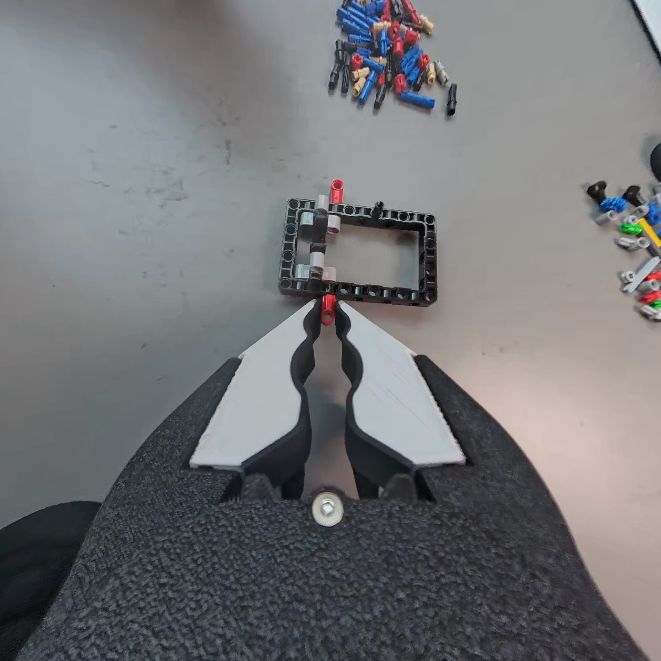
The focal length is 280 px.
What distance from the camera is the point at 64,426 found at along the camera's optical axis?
13.2cm

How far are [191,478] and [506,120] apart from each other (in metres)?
0.280

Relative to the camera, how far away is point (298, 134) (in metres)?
0.175

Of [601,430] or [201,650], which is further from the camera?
[601,430]

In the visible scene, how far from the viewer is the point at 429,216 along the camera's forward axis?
0.165 m

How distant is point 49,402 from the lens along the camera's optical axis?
13.2cm

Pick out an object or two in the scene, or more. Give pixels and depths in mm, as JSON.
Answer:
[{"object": "grey table", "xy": [143, 179], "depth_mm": 156}]

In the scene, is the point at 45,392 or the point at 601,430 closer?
the point at 45,392

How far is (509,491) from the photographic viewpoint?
58mm

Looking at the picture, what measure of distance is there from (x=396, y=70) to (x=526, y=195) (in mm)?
122

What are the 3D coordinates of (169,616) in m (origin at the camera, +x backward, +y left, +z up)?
(-0.040, 0.023, -0.041)

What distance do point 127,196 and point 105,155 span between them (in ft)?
0.090

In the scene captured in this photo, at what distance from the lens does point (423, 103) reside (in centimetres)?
18.7

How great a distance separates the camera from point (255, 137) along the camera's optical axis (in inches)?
6.70

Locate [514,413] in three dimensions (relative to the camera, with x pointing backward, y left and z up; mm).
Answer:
(-167, -111, -50)

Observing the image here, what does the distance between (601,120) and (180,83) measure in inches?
11.95

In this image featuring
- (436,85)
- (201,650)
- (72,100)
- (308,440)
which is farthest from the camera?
(436,85)

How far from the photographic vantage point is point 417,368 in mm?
91
